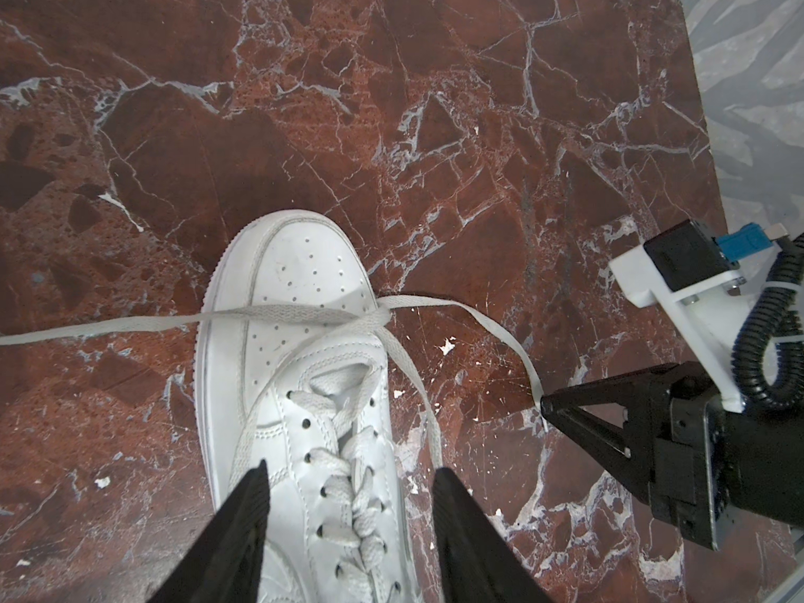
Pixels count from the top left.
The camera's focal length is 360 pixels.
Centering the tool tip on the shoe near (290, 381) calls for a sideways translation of 0.025 m to the left.
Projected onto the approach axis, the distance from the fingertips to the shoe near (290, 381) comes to 0.062 m.
